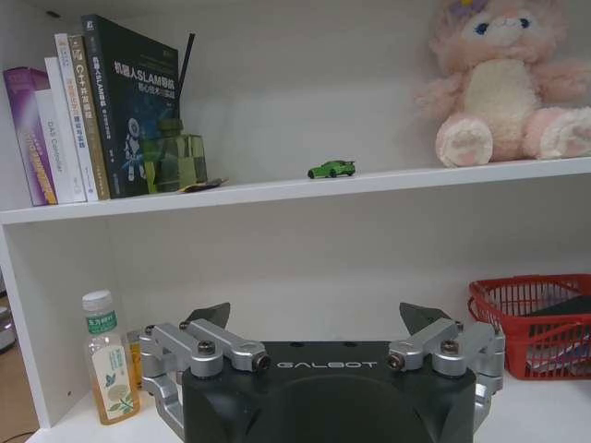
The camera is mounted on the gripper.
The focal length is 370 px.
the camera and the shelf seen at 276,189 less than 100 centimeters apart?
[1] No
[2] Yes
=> 2
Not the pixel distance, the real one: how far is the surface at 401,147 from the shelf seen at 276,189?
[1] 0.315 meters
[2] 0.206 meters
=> 1
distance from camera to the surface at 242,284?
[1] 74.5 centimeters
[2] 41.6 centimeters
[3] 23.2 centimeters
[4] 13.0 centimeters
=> 1
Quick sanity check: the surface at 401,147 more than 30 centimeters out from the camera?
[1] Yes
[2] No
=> 1
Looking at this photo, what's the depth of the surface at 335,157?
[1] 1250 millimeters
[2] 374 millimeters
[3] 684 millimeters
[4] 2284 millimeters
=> 3
